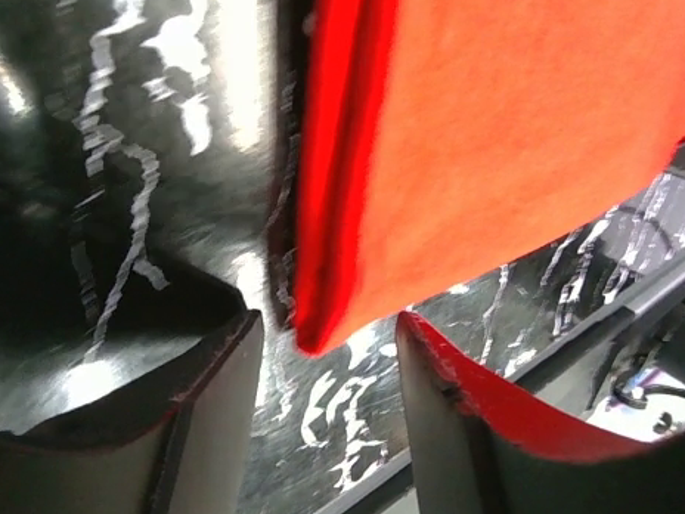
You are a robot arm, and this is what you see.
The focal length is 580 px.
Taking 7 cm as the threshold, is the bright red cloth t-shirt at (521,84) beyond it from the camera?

Yes.

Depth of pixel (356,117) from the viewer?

Approx. 12.8 cm.

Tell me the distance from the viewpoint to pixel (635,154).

Approx. 25.5 cm.

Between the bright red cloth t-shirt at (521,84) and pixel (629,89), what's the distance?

Approx. 7.7 cm.

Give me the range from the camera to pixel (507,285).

Approx. 25.0 cm.

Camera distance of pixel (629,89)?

Approx. 21.6 cm.

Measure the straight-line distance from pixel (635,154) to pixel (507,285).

Approx. 8.2 cm.

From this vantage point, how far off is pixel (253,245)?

Approx. 13.9 cm.

